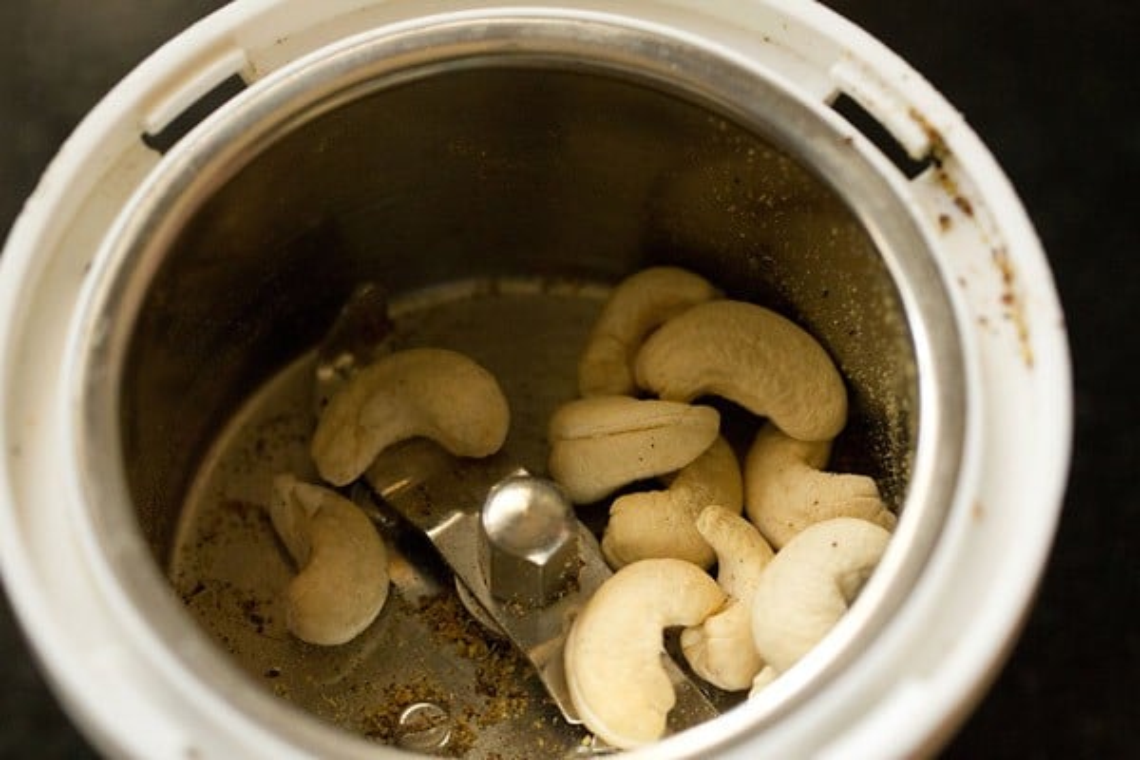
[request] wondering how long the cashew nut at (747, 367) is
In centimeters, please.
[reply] approximately 2.5 centimeters
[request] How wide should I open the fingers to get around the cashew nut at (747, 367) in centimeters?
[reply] approximately 1.2 centimeters
